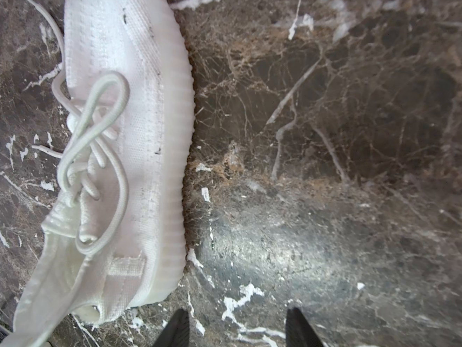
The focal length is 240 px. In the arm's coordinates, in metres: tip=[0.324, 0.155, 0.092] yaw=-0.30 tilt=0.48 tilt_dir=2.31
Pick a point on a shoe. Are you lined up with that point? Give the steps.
Shoe: at (123, 96)
Going straight down, the gripper lands at: (282, 237)
Offset right in the image ≈ -0.087 m
Offset up in the image ≈ 0.088 m
Image right, in the arm's axes = (cos(yaw), sin(yaw)) = (cos(-0.30), sin(-0.30)) = (0.955, -0.296)
Image up, in the arm's axes = (-sin(yaw), cos(yaw)) = (0.296, 0.955)
Move = offset right × image right + offset up × image up = -0.087 × (0.955, -0.296) + 0.088 × (0.296, 0.955) = (-0.057, 0.110) m
Goal = tip + move = (0.324, 0.155) + (-0.057, 0.110) = (0.267, 0.265) m
Distance to move = √((-0.057)² + 0.110²) = 0.124 m
Lined up (within 0.02 m)? 0.124 ≥ 0.02, so no
